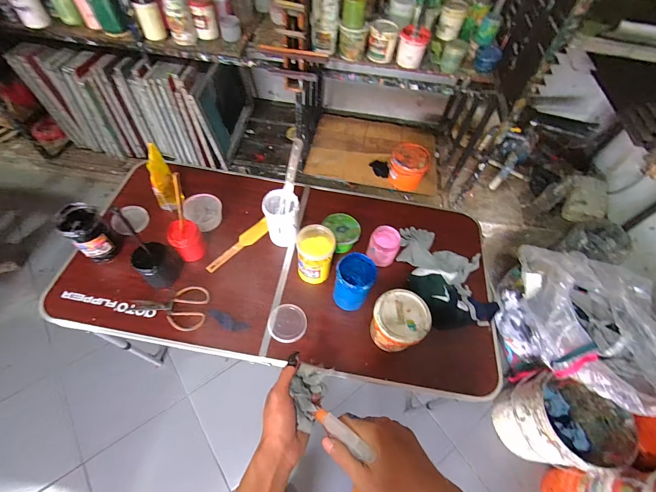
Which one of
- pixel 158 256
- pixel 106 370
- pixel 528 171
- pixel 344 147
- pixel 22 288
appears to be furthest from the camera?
pixel 344 147

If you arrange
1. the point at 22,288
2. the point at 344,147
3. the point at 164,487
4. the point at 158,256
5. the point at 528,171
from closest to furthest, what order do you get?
the point at 158,256 < the point at 164,487 < the point at 22,288 < the point at 528,171 < the point at 344,147

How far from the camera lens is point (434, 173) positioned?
1931 mm

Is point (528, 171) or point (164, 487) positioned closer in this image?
point (164, 487)

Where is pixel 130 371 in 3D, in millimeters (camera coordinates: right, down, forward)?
(-832, 530, 1314)

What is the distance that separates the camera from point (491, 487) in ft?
3.976

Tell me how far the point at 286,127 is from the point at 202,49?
33.57 inches

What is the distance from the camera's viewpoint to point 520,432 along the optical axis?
1.167 metres

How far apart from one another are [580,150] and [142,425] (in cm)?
263.6

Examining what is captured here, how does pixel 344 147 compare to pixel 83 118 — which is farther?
pixel 344 147

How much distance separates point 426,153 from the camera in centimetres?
182.9

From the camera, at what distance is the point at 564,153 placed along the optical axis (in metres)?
1.942

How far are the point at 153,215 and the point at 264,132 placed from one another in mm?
1347

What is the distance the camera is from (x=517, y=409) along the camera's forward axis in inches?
46.11

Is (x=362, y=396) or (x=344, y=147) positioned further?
(x=344, y=147)

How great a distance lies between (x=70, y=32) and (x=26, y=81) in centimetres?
39.4

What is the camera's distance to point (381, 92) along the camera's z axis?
2.094 metres

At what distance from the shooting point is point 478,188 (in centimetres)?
192.4

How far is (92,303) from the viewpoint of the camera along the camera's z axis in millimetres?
813

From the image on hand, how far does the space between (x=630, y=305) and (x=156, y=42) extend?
2166 mm

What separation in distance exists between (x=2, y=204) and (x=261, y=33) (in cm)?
158.7

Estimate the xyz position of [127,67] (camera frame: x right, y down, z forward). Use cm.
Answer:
(-95.3, -84.7, 148.0)

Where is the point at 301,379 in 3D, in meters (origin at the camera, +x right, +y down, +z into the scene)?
(-0.039, 0.197, 0.461)
